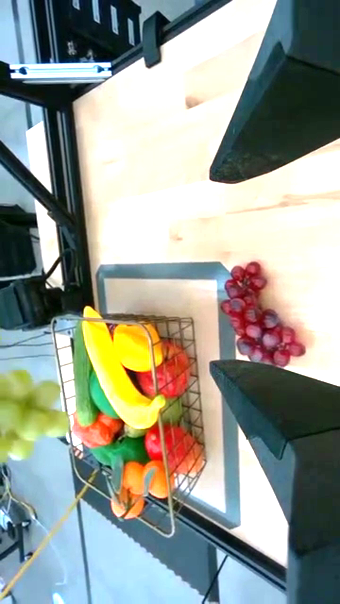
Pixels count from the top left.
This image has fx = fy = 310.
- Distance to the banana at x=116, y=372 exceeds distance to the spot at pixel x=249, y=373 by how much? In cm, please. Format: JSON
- {"result_cm": 30.1}
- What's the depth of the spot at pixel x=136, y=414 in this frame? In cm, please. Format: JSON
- {"result_cm": 34.6}
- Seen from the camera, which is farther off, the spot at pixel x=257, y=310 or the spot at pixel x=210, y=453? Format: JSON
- {"result": "spot at pixel x=210, y=453"}
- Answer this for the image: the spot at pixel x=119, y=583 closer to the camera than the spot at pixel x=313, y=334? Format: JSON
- {"result": false}
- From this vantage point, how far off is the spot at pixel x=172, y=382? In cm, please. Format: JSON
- {"result_cm": 41.3}
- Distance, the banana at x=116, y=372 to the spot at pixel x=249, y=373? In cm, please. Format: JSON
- {"result_cm": 32.4}
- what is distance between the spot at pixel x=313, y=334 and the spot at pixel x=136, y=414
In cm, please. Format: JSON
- {"result_cm": 21.9}
